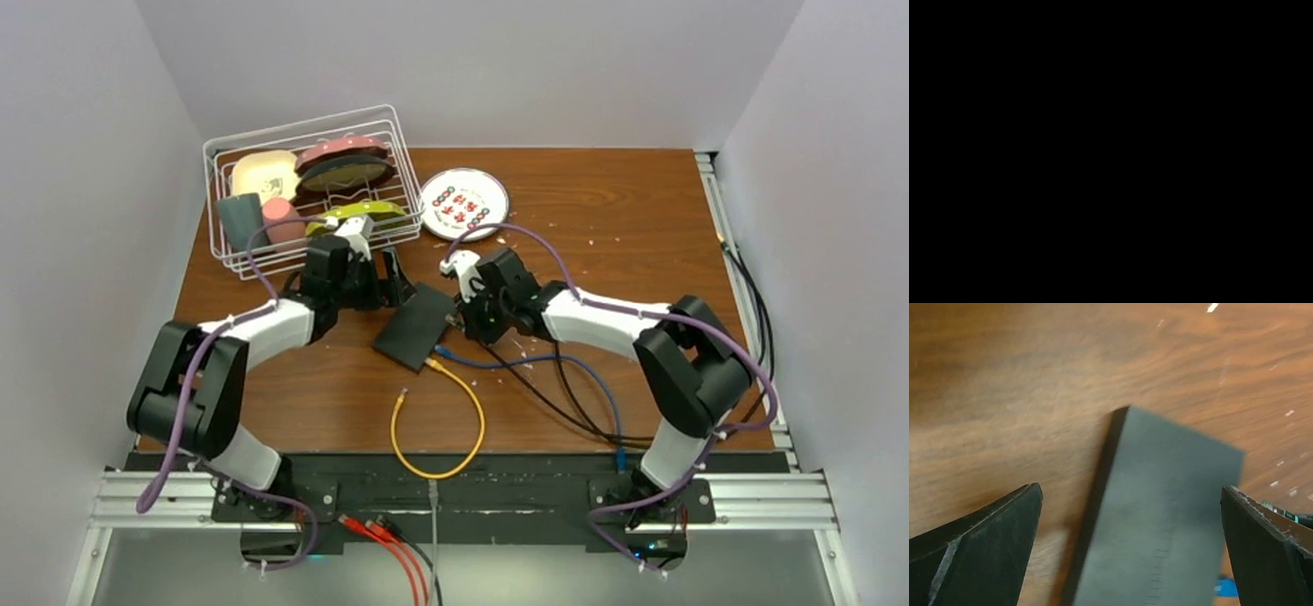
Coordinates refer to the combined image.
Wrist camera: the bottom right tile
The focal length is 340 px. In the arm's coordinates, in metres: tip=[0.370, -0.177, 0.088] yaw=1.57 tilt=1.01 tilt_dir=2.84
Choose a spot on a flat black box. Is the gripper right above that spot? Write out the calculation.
Flat black box: pixel (1156, 529)
Where the gripper would land: (1083, 485)
Offset right in the image ~ 0.041 m
Offset up in the image ~ -0.027 m
Image right, in the arm's axes = (cos(yaw), sin(yaw)) = (cos(1.57), sin(1.57)) = (0.001, 1.000)
Image up, in the arm's axes = (-sin(yaw), cos(yaw)) = (-1.000, 0.001)
Move = offset right * image right + offset up * image up = 0.041 * (0.001, 1.000) + (-0.027) * (-1.000, 0.001) = (0.027, 0.041) m
New position = tip + move = (0.370, -0.177) + (0.027, 0.041) = (0.397, -0.136) m
Distance to move = sqrt(0.027**2 + 0.041**2) = 0.049 m
Lined up (within 0.02 m)? 0.049 >= 0.02, so no
